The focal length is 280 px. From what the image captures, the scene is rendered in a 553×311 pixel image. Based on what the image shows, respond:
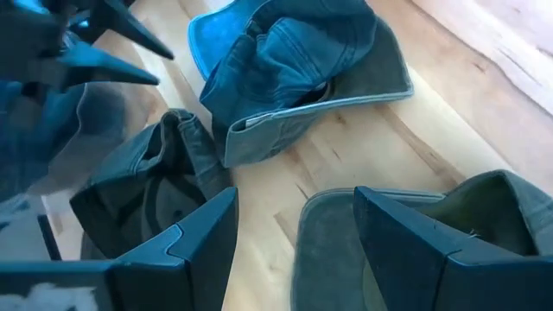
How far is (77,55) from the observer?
0.723ft

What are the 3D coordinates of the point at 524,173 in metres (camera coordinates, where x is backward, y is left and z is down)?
(-0.256, -0.229, 0.017)

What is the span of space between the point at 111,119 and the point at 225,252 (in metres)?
0.382

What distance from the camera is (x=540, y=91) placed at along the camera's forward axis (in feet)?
0.858

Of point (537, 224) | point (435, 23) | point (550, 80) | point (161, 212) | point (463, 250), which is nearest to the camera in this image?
point (463, 250)

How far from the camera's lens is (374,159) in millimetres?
300

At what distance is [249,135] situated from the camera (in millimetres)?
257

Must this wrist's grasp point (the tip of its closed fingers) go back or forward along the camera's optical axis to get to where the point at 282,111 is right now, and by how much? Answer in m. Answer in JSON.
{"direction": "forward", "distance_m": 0.137}

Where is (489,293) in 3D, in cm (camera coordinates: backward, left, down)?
(-4.9, -3.8, 2.5)

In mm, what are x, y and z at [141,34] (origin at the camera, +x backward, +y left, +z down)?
(-229, 110, -99)

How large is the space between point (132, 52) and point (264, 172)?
0.298m

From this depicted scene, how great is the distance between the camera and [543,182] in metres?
0.250

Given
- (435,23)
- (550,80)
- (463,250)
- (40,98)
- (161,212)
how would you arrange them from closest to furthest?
(463,250) < (40,98) < (550,80) < (435,23) < (161,212)

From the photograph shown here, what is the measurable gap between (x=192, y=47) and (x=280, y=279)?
0.281 metres

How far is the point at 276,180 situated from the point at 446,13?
26.0cm

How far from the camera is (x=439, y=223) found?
0.248 ft

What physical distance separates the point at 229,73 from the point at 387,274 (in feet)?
0.865

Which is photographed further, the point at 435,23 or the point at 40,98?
the point at 435,23

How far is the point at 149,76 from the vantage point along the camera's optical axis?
0.259m

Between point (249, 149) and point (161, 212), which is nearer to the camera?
point (249, 149)

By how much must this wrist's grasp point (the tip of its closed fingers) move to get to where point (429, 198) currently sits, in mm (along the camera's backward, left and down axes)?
(-122, -117, 17)

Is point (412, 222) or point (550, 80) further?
point (550, 80)

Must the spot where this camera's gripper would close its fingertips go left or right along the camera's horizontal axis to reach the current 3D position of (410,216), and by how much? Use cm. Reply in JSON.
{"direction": "right", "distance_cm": 2.8}

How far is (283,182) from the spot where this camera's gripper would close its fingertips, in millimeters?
219

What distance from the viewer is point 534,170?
0.832ft

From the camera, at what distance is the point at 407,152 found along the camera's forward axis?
0.290m

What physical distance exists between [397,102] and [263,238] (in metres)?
0.211
